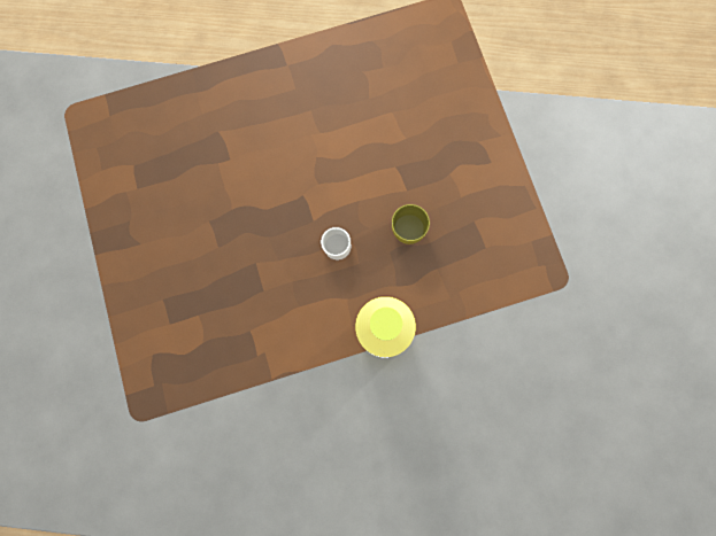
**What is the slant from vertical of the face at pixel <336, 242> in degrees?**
89 degrees

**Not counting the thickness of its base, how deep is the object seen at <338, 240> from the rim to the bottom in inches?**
1.0 inches

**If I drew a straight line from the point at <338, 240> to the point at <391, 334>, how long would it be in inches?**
8.5 inches

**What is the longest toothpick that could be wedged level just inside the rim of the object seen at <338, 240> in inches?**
1.3 inches

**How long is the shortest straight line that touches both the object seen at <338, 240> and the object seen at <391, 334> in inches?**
2.9 inches

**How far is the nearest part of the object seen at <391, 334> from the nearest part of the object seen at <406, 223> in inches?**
3.1 inches

